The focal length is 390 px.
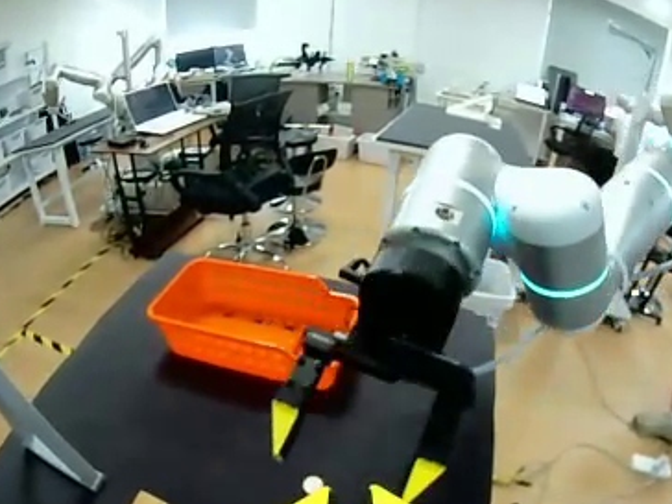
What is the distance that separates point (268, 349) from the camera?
0.483 meters

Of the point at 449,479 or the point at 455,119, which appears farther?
the point at 455,119

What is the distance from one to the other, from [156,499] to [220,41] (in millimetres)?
6030

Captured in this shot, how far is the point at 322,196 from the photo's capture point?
3009 millimetres

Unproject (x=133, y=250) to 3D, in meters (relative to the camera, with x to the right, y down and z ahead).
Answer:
(-1.257, -0.069, 2.238)

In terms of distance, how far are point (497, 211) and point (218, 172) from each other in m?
1.465

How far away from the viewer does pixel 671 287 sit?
7.677 feet

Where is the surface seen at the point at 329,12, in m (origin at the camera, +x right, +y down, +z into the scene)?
(-0.108, -3.197, 4.452)

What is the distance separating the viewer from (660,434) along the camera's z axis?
116.5cm

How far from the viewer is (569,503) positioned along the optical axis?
3.263ft

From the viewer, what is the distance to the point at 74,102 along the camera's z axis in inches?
156.41

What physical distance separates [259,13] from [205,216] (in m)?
3.725

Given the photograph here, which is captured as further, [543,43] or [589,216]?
[543,43]

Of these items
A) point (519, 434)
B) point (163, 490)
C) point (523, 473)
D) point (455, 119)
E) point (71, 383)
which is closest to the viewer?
point (163, 490)

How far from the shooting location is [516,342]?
66.48 inches

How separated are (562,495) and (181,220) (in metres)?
2.621

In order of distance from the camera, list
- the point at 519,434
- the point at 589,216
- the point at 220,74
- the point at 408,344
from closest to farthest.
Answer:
the point at 408,344
the point at 589,216
the point at 519,434
the point at 220,74

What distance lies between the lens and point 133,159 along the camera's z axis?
73.49 inches

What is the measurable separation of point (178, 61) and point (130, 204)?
3.988 meters

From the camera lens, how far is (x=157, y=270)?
0.758 metres

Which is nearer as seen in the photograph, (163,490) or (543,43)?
(163,490)

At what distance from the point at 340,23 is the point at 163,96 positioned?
3.288 m

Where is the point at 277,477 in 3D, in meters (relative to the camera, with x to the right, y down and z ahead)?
(-0.072, 0.262, 0.403)
